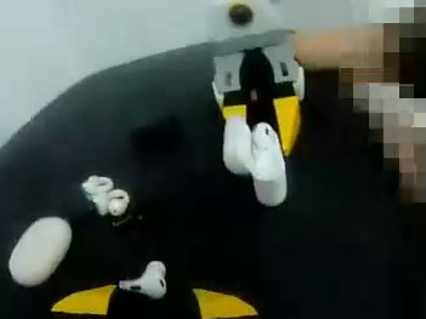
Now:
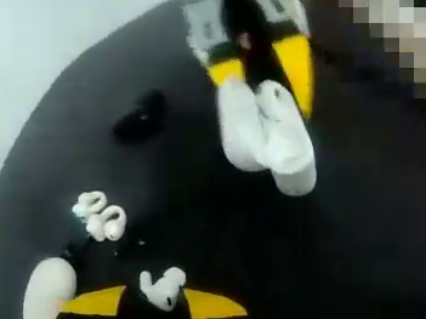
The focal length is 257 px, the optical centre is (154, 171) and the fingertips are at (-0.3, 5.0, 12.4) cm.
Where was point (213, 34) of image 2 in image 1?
[231, 83]
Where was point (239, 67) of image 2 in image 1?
[244, 110]
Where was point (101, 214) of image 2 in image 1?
[107, 193]
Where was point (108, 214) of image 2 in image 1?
[114, 194]
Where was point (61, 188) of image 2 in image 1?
[70, 168]
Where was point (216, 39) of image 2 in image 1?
[233, 87]
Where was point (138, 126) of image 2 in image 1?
[152, 138]
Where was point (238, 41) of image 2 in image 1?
[249, 93]
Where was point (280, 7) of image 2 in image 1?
[286, 72]
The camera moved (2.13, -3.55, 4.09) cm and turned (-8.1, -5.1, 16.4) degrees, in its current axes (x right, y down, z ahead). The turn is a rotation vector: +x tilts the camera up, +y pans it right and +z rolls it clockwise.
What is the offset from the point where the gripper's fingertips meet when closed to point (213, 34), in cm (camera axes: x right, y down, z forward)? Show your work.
Match in image 1: (231, 83)
Lens distortion: too large to triangulate
Depth ≈ 16.0 cm
Right of the camera ≈ 4.1 cm
Down from the camera ≈ -9.6 cm
Offset = (right, down, depth) − fingertips = (4.1, -9.6, 16.0) − (-0.3, 5.0, 12.4) = (4.4, -14.6, 3.6) cm
Between the fingers? no
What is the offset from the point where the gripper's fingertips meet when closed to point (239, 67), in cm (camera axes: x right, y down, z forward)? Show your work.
Match in image 1: (244, 110)
Lens distortion: too large to triangulate
Depth ≈ 14.1 cm
Right of the camera ≈ 5.2 cm
Down from the camera ≈ -6.3 cm
Offset = (right, down, depth) − fingertips = (5.2, -6.3, 14.1) − (-0.3, 5.0, 12.4) = (5.5, -11.3, 1.7) cm
Between the fingers? no
